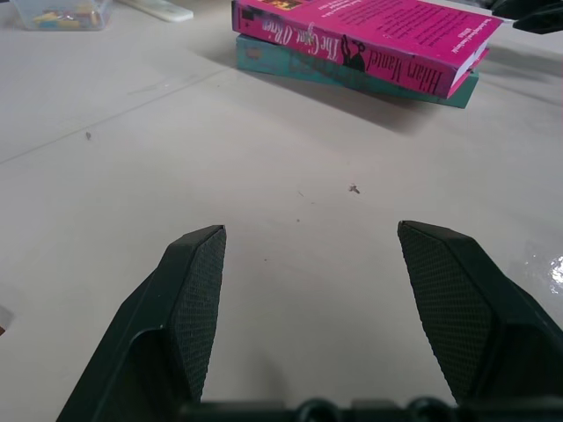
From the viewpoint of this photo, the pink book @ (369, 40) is 28 cm away.
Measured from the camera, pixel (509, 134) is 29 cm away.
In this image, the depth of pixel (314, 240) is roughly 19 cm.
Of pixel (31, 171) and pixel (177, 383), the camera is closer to pixel (177, 383).
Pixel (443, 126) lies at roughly 30 cm from the camera.
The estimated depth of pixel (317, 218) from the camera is 21 cm.
